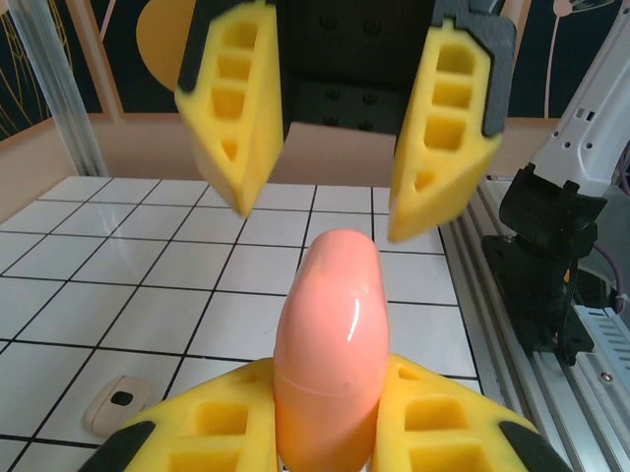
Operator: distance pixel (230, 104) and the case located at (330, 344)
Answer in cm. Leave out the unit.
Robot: 8.4
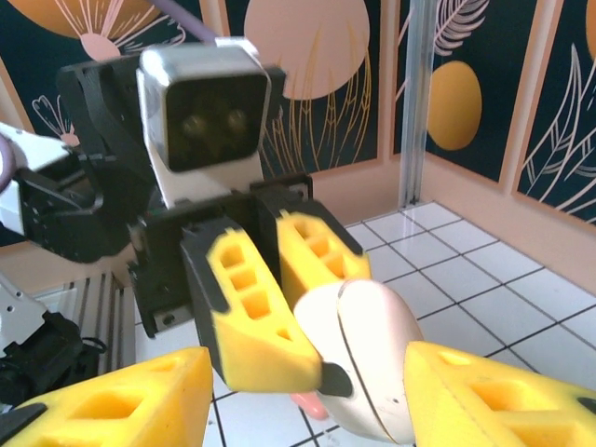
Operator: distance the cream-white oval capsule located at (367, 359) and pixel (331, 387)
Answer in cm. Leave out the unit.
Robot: 2.0
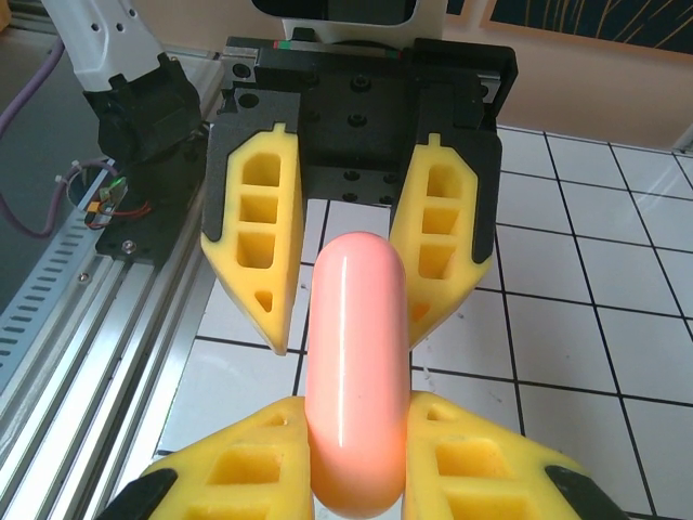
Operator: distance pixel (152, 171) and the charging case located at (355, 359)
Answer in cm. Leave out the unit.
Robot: 39.7
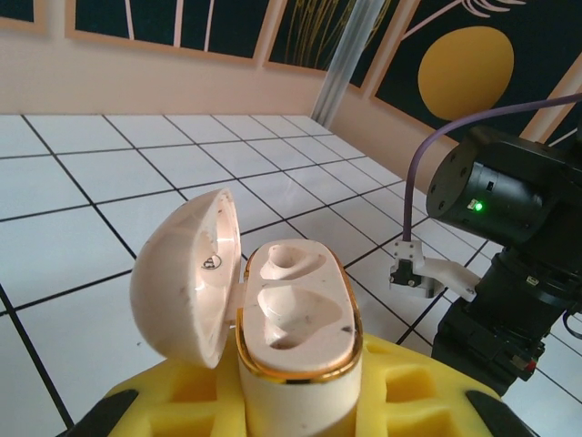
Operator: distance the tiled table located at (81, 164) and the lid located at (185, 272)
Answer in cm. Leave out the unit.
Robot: 42.4
